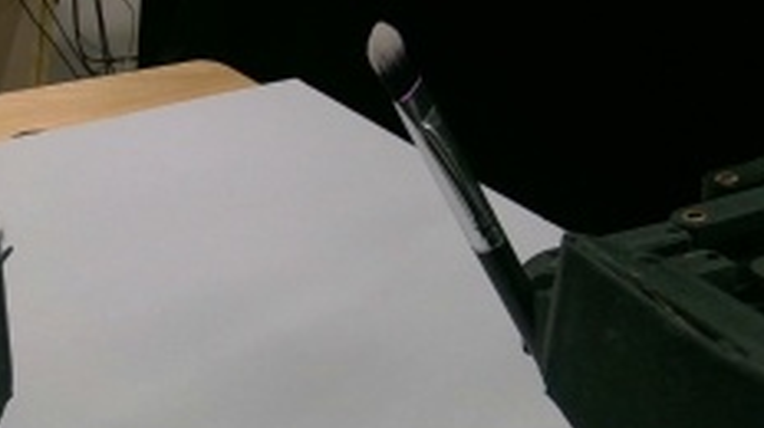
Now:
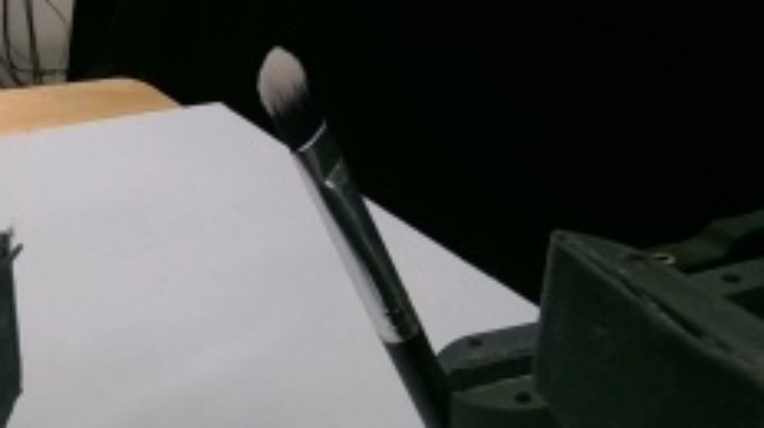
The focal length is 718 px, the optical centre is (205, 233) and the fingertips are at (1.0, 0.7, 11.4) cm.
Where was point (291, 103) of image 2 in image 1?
[393, 63]
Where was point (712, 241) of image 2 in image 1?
out of view
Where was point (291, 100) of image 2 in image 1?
[393, 61]
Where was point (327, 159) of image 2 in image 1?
[423, 106]
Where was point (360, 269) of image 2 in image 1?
[456, 197]
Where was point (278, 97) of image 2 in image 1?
[382, 58]
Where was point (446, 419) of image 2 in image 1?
[532, 316]
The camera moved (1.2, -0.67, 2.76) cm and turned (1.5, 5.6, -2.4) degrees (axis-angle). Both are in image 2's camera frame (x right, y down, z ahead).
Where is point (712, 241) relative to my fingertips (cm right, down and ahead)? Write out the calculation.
Match in image 1: out of view, so can't triangulate
Depth ≈ 16.3 cm
Right of the camera ≈ 11.7 cm
Down from the camera ≈ 0.2 cm
Offset = (right, down, depth) - fingertips = (11.7, 0.2, 16.3) - (1.0, 0.7, 11.4) = (10.7, -0.5, 4.9) cm
Between the fingers? no
